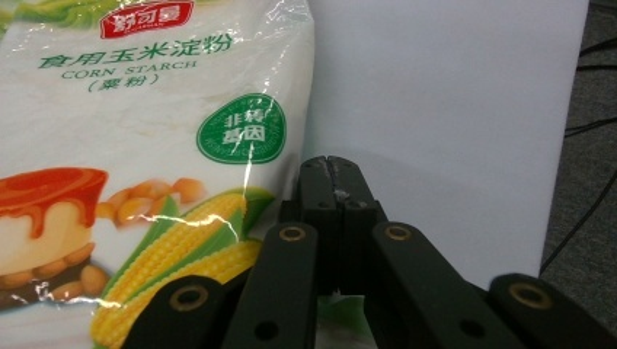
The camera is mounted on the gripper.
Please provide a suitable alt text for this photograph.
A robot gripper is positioned beside a bag of corn starch on a white surface.

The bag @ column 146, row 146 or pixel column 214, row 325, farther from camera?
the bag @ column 146, row 146

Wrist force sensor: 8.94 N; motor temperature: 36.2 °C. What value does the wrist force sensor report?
The wrist force sensor reports 8.94 N.

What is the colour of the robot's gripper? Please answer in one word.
Black

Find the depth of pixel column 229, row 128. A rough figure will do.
0.11 metres

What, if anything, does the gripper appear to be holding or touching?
The gripper's jaws are closed with no object visibly held between them, and they appear to be beside or against the printed package.

